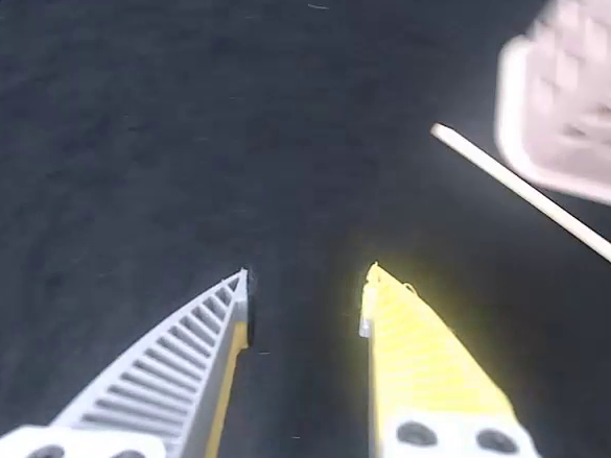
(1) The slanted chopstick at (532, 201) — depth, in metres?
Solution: 0.200 m or so.
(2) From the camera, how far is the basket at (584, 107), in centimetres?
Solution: It's 16.2 cm away.
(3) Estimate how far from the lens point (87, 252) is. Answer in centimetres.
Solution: Roughly 17.6 cm from the viewpoint.
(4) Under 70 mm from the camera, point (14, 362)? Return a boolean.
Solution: false
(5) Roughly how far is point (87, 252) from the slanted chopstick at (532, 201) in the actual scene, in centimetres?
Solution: The distance is about 17.8 cm.
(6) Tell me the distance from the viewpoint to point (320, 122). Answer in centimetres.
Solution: Looks like 20.3 cm.
